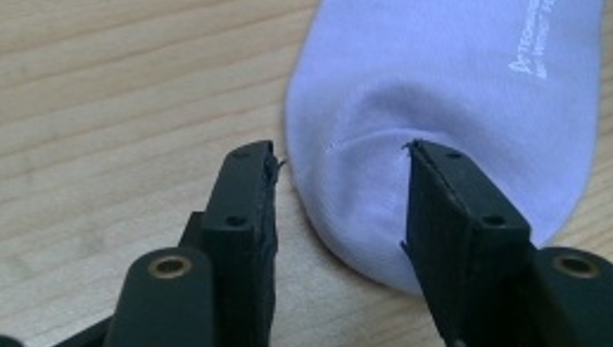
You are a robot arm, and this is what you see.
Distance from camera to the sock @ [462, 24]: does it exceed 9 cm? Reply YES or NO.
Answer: YES
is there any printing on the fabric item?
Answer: Yes, small white lettering.
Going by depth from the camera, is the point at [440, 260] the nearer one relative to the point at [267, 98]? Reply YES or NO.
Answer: YES
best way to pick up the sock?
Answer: Pinch a fold of the fabric between the jaws and lift gently so it doesn't slip or snag.
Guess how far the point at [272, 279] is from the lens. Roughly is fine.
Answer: 9 cm
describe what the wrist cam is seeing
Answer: A pale lilac sock lies flat on a light wood-grain surface, with its rounded end toward the gripper. Two dark gripper jaws come in from the bottom of the frame, one over the bare surface and one over the sock. Nothing else is on the visible part of the surface.
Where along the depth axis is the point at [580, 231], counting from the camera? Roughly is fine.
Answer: 13 cm
